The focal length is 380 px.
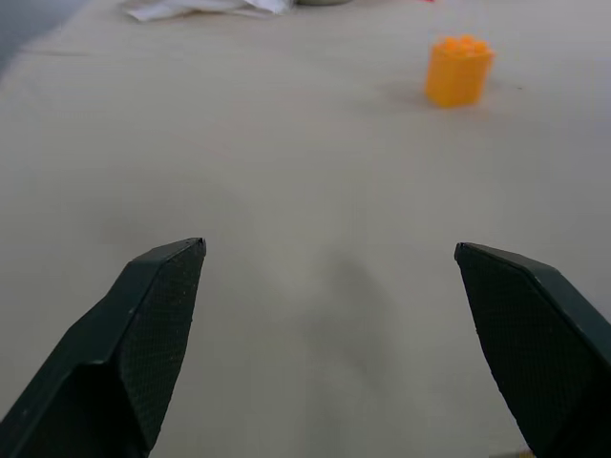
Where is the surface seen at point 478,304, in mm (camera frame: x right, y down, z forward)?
(41, 18, 90)

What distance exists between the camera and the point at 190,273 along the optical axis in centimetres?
9.1

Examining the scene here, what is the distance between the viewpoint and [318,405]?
0.116 metres

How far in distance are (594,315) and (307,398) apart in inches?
3.28

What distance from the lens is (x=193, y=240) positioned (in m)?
0.096

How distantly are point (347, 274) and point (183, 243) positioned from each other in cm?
8.4

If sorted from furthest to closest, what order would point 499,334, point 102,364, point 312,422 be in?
point 312,422 > point 499,334 > point 102,364

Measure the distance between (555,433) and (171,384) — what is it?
7.1 centimetres

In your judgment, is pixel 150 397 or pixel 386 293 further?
pixel 386 293

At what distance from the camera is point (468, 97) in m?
0.276

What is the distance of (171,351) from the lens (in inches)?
2.96

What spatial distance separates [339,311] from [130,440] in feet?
0.304

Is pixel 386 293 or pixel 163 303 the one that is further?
pixel 386 293

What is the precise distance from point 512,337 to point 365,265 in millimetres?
89

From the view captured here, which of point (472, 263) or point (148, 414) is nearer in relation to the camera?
point (148, 414)

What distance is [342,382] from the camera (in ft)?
0.404

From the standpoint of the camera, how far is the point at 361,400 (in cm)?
11.6

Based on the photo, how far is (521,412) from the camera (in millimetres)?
71

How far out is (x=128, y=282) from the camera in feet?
0.225

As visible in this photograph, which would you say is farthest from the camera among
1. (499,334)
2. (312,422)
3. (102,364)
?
(312,422)

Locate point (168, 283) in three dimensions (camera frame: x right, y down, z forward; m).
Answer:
(-0.028, 0.011, 0.076)

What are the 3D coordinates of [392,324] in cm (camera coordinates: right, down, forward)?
(3.2, 3.5, 13.8)
